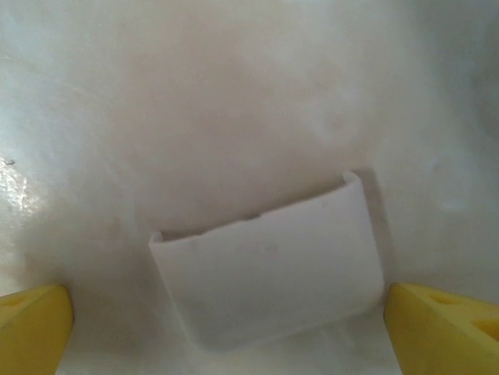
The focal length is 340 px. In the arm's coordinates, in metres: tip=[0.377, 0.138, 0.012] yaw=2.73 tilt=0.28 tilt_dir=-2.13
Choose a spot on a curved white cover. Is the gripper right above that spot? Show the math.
Curved white cover: at (273, 264)
Where the gripper would land: (228, 300)
Offset right in the picture ≈ 0.010 m
Offset up in the picture ≈ 0.015 m
Picture right, in the arm's axes = (cos(yaw), sin(yaw)) = (cos(2.73), sin(2.73)) = (-0.916, 0.400)
Picture up, in the arm's axes = (-sin(yaw), cos(yaw)) = (-0.400, -0.916)
Move = offset right * picture right + offset up * picture up = 0.010 * (-0.916, 0.400) + 0.015 * (-0.400, -0.916) = (-0.015, -0.010) m
New position = tip + move = (0.377, 0.138) + (-0.015, -0.010) = (0.362, 0.128) m
Distance to move = sqrt((-0.015)^2 + (-0.010)^2) = 0.018 m
Lined up (within 0.02 m)? 0.018 < 0.02, so yes
